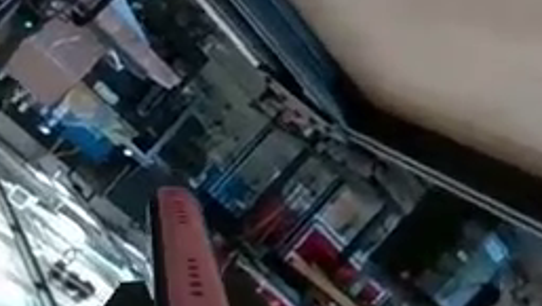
Operator: Could you check if pixel [102, 32] is closer to the camera than 100 cm?
a) No b) Yes
Robot: a
Operator: How far are pixel [102, 32] and pixel [74, 279] from each other?
a) 481 cm b) 310 cm
Robot: b
Operator: Taking 400 cm as the threshold, is pixel [102, 245] beyond it from the camera?
a) No b) Yes
Robot: b
Operator: What's the additional depth of pixel [41, 91] compared with pixel [190, 281]?
a) 640 cm b) 1122 cm c) 208 cm d) 365 cm
Robot: c
Operator: Who is nearer to the camera, pixel [102, 212] or pixel [300, 292]?
a) pixel [300, 292] b) pixel [102, 212]
Robot: a
Operator: Tell me how far into the scene pixel [74, 279] sits, measured from the camera.
a) 467 cm b) 323 cm
Robot: a
Operator: Work out how far pixel [102, 245] is from pixel [102, 212].
a) 54 cm b) 25 cm
Robot: b
